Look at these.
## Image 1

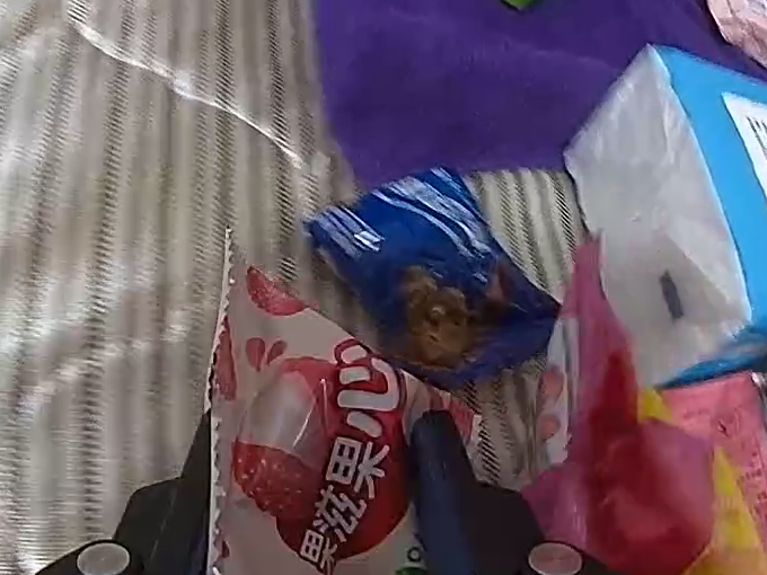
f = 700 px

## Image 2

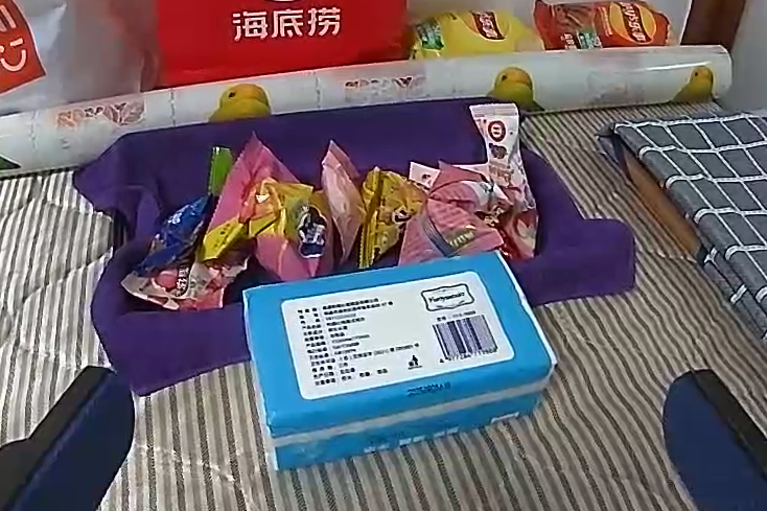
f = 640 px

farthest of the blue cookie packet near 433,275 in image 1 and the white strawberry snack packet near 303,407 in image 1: the blue cookie packet
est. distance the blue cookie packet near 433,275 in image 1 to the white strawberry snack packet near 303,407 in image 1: 75 mm
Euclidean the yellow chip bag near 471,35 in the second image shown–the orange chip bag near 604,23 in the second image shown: 177 mm
